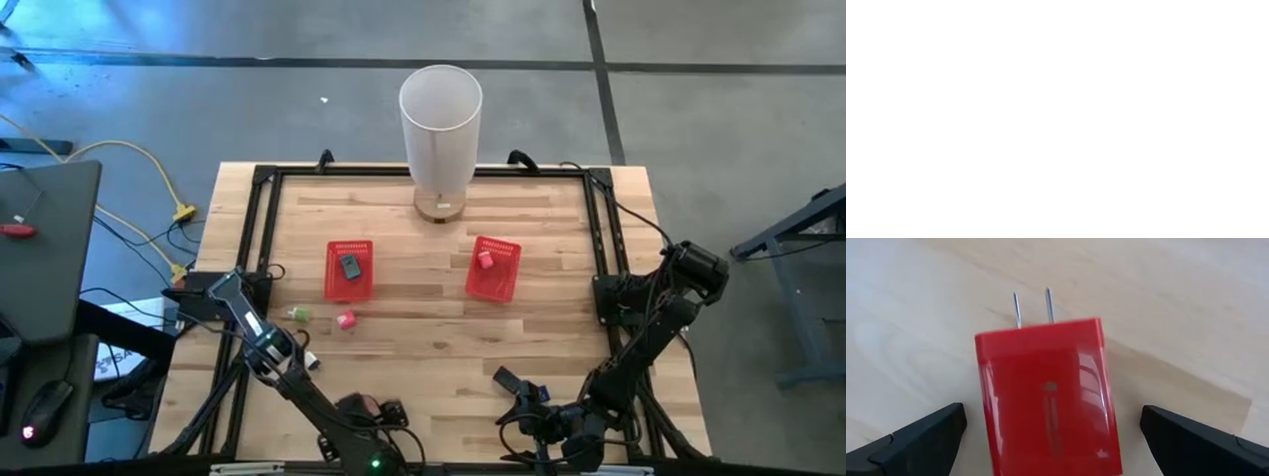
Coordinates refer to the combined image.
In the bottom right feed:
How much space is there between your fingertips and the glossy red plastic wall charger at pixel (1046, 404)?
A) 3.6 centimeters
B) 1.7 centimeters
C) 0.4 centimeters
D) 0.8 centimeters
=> A)
